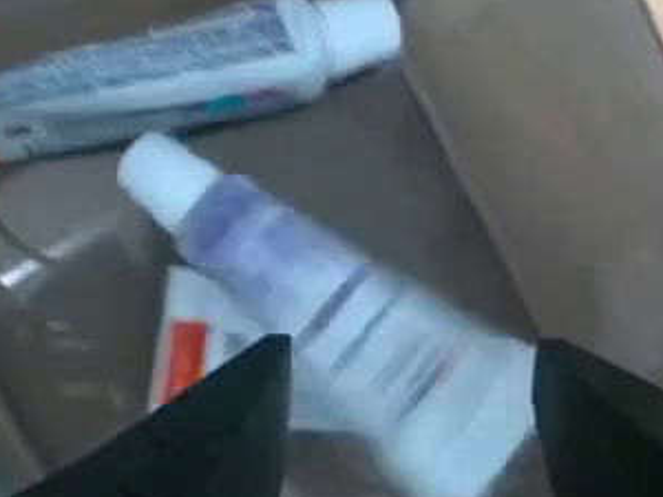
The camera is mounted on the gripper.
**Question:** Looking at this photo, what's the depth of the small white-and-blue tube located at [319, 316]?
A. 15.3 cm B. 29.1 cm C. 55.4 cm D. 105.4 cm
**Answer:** A

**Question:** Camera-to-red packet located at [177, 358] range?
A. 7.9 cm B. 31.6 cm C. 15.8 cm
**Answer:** C

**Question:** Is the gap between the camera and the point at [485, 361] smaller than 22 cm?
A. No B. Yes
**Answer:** B

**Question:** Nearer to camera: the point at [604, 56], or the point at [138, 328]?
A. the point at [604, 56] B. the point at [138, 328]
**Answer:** B

